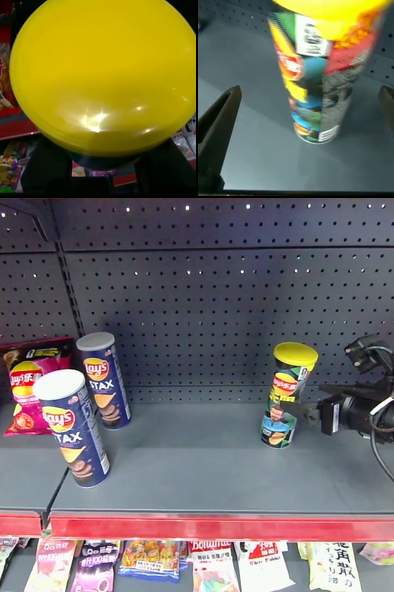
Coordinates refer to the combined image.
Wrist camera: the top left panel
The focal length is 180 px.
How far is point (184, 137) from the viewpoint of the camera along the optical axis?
770 millimetres

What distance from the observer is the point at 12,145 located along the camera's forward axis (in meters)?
0.813

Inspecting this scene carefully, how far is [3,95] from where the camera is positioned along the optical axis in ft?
1.354

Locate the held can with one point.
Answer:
(109,76)

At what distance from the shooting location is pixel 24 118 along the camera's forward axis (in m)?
0.401

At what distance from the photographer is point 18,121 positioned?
0.400 m

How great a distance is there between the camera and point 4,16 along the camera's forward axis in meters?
0.514

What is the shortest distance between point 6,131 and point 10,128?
1.2 centimetres

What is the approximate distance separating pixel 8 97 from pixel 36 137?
1.537 feet

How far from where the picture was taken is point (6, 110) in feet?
1.344

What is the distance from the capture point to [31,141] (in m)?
0.833

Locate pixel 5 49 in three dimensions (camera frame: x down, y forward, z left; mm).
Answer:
(-131, 465, 248)

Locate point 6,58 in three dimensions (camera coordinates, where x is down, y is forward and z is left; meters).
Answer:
(-0.103, 0.451, 0.239)
